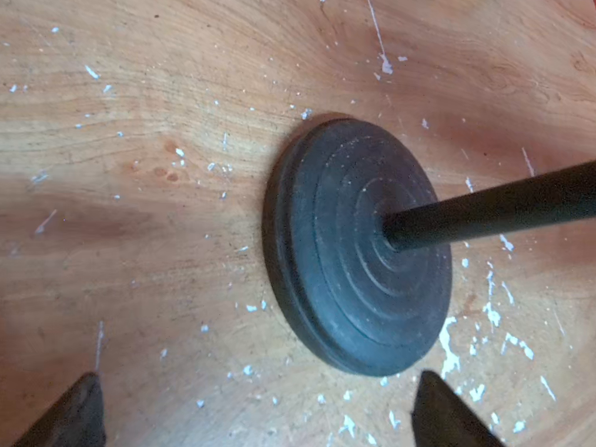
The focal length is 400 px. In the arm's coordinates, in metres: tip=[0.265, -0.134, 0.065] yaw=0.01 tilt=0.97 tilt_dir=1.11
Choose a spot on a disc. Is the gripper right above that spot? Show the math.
Disc: at (362, 297)
Where the gripper would land: (177, 373)
Offset right in the image ≈ 0.072 m
Offset up in the image ≈ 0.024 m
Image right, in the arm's axes = (cos(yaw), sin(yaw)) = (cos(0.01), sin(0.01)) = (1.000, 0.010)
Image up, in the arm's axes = (-sin(yaw), cos(yaw)) = (-0.010, 1.000)
Move = offset right × image right + offset up × image up = 0.072 × (1.000, 0.010) + 0.024 × (-0.010, 1.000) = (0.072, 0.025) m
Target = tip + move = (0.265, -0.134) + (0.072, 0.025) = (0.337, -0.109) m
Distance to move = √(0.072² + 0.025²) = 0.076 m
Lined up (within 0.02 m)? 0.076 ≥ 0.02, so no
